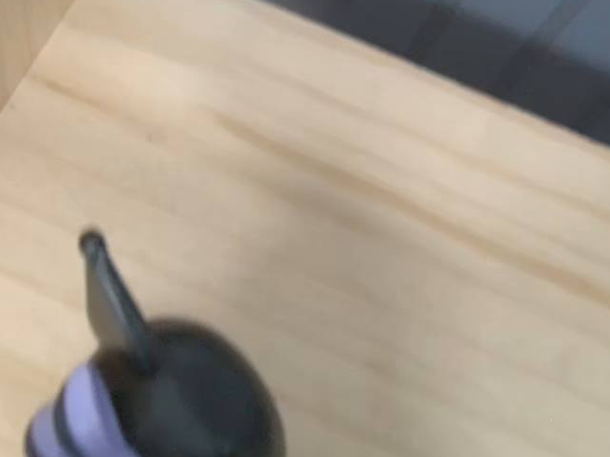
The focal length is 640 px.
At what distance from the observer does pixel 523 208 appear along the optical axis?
0.596ft

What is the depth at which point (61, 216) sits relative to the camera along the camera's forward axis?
5.72 inches

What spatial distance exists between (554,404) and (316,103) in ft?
0.292

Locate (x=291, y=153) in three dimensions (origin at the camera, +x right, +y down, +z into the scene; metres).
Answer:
(-0.005, -0.019, 0.169)

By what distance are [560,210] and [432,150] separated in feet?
0.122

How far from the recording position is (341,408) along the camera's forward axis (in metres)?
0.147

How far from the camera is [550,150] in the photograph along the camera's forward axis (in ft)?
0.629

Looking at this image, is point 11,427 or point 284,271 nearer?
point 11,427

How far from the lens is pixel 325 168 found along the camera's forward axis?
0.170 metres

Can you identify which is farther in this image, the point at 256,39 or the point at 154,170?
the point at 256,39

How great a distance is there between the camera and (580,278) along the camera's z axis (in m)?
0.177

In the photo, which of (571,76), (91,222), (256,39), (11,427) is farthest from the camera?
(571,76)

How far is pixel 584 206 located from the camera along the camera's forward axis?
18.7cm

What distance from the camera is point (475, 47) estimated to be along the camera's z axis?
1.293 feet

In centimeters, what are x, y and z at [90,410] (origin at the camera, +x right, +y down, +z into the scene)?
(-3.0, 2.3, 8.7)

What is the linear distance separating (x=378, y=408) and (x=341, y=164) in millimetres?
58

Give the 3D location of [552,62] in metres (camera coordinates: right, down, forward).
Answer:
(0.141, -0.093, 0.392)

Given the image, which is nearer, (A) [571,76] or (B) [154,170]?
(B) [154,170]

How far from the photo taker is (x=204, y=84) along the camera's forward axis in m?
0.170

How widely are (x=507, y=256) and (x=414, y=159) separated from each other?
1.28 inches

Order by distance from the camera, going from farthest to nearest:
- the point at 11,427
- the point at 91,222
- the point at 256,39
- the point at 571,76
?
the point at 571,76 → the point at 256,39 → the point at 91,222 → the point at 11,427

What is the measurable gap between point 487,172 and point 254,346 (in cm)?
8.1

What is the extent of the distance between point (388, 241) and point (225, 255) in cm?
4.2
